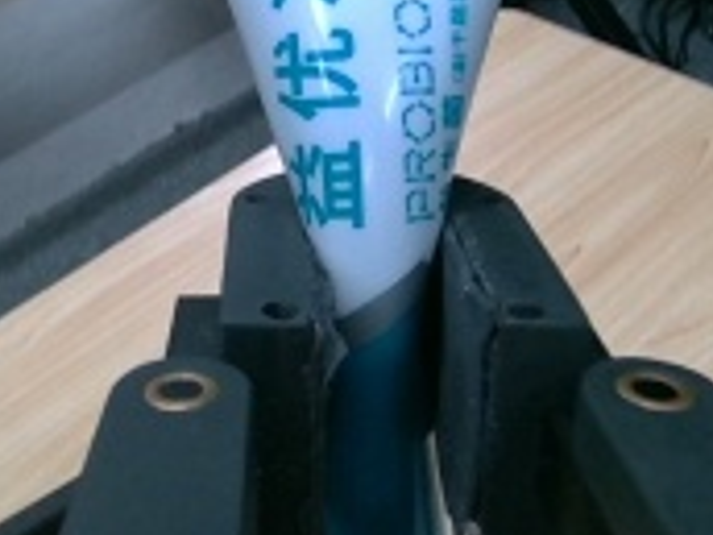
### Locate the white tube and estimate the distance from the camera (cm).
(350, 14), 7.7 cm

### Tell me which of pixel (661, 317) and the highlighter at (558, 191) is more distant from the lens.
Not in this picture

